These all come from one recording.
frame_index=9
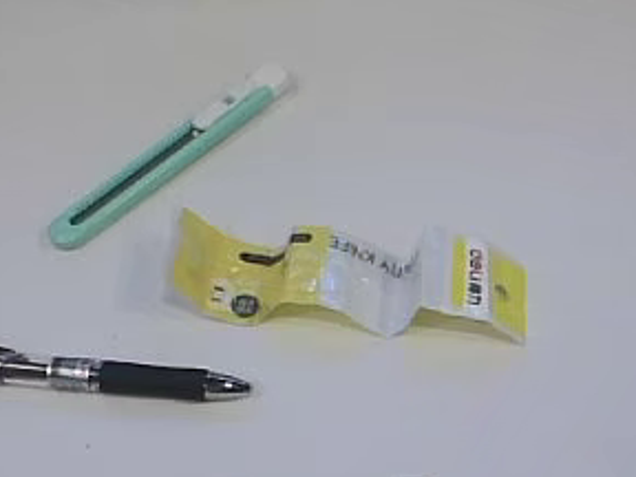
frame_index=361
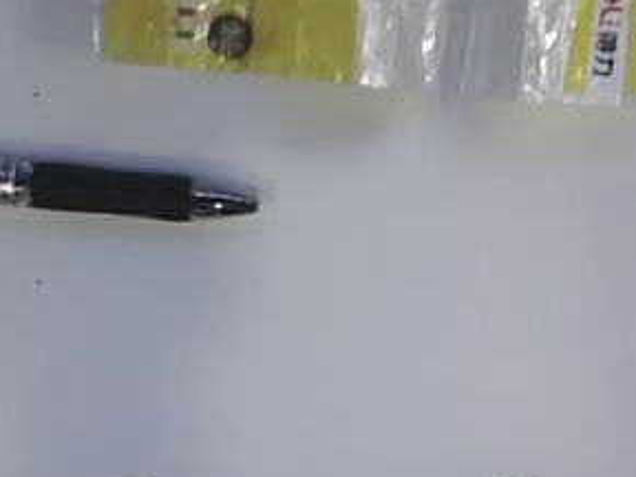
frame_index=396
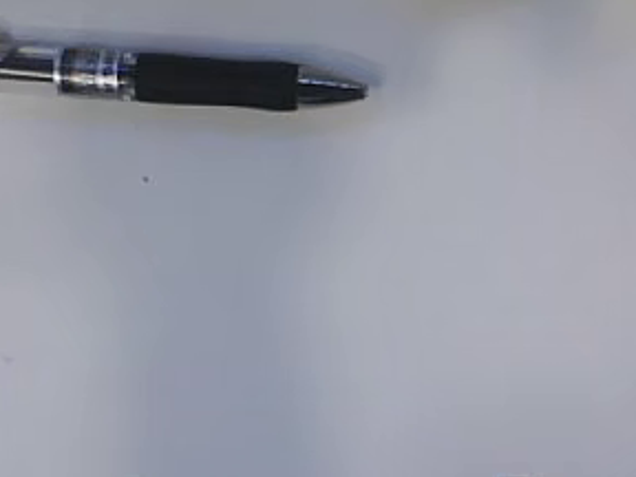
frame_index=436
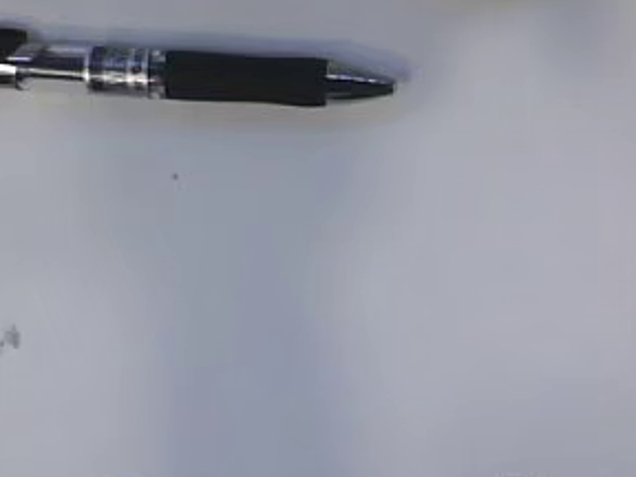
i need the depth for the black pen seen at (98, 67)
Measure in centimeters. 25.8 centimetres
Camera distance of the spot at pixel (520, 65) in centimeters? 25.4 centimetres
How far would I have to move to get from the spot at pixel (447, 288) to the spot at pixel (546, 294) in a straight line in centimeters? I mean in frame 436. 2.4 centimetres
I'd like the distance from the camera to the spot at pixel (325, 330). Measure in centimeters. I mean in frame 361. 27.2 centimetres
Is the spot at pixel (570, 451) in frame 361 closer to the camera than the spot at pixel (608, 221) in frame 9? yep
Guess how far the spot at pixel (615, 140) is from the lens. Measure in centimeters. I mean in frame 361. 26.2 centimetres
